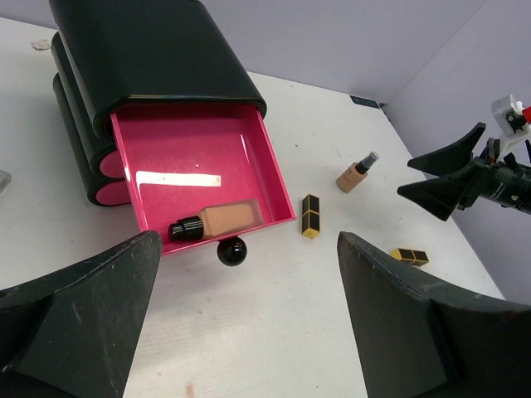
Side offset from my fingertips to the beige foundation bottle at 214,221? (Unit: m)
Left by 0.039 m.
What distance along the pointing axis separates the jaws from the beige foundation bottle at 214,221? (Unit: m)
Around 0.104 m.
